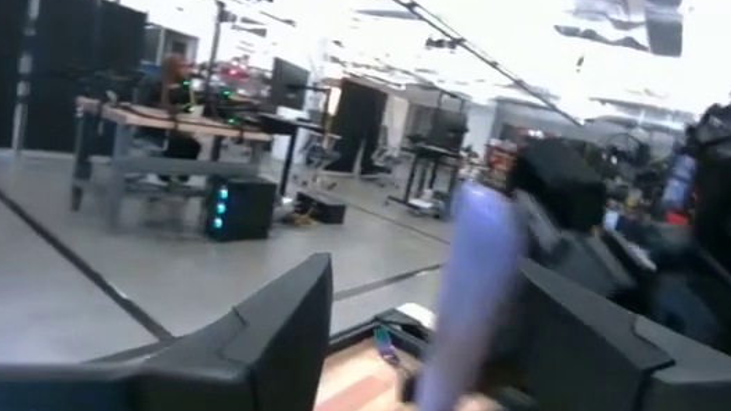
### the spot at (234, 261) vs the spot at (569, 97), which is further away
Return JSON.
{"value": "spot at (569, 97)"}

### How much distance separates the camera from the spot at (371, 221) (metres)? Round it. Return JSON.
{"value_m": 5.7}

### Compute the norm of the vector from the spot at (569, 97) to the spot at (3, 165). Answer in metres. Round it. Return JSON.
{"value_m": 6.3}

### Taking depth into account, what's the distance between the spot at (6, 60) and the spot at (2, 49) (metres)? Round it. Return JSON.
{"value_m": 0.1}

### distance camera the spot at (3, 165)
Answer in metres. Round it. Return JSON.
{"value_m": 4.8}

### For this image, is the spot at (6, 60) less than 6 meters away from the camera? Return JSON.
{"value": true}

### What depth would a depth sensor at the camera report for the spot at (203, 181) (metres)? Round it. Return JSON.
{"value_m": 4.6}

